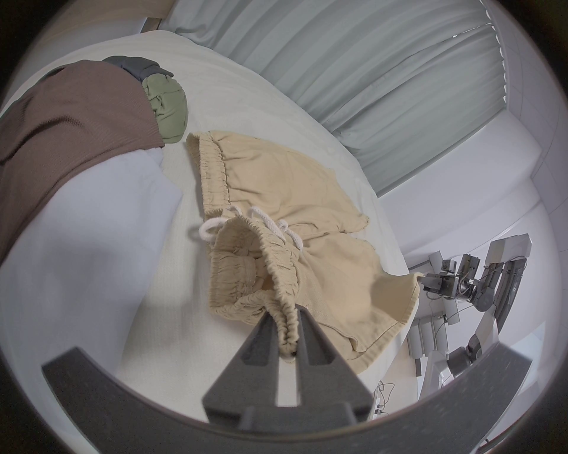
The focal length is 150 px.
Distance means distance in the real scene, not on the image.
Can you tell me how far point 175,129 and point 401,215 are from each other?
2344mm

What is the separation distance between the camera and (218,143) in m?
0.175

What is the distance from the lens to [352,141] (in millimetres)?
1245

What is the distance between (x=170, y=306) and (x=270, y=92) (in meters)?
0.895

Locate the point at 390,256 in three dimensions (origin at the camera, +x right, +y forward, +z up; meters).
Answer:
(0.470, 0.584, -0.126)

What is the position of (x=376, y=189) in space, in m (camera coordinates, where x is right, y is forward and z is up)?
(1.267, 1.870, 0.515)

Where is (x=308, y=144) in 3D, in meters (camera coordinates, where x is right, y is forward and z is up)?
(0.091, 0.516, 0.306)

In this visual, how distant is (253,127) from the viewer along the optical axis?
12.04 inches

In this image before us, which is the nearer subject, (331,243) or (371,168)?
(331,243)

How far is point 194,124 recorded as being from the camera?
196mm

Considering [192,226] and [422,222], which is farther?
[422,222]

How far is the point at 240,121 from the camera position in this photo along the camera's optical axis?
0.925 ft

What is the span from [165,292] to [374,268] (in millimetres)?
428

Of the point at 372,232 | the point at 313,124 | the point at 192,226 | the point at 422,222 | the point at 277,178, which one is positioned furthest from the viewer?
the point at 422,222

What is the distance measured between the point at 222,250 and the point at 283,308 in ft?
0.236

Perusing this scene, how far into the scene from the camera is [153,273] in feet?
0.317

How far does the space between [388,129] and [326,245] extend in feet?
5.158

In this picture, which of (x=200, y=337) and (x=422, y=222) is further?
(x=422, y=222)

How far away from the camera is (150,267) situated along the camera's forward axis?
0.094m

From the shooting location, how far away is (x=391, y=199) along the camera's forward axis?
184.0cm

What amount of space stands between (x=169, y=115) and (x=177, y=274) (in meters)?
0.196

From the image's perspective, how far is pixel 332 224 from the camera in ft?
0.873

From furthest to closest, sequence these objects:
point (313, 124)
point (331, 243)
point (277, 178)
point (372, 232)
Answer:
point (313, 124) > point (372, 232) > point (331, 243) > point (277, 178)
